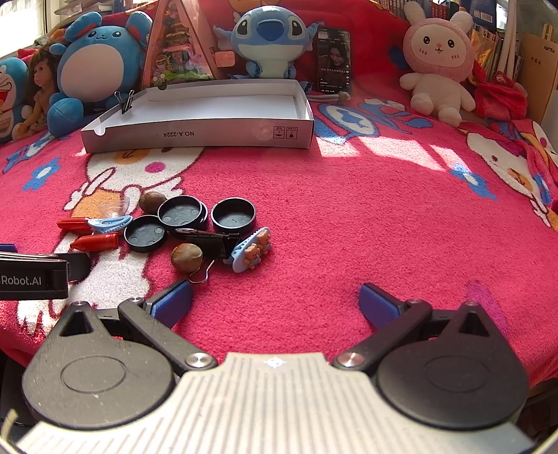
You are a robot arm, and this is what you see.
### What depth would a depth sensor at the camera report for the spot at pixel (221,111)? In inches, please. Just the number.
14.8

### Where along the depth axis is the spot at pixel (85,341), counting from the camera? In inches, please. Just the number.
2.1

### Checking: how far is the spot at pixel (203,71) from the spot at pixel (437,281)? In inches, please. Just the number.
19.8

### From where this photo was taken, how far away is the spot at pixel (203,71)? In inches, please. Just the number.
17.0

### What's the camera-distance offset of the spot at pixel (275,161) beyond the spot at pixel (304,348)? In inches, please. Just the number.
5.6

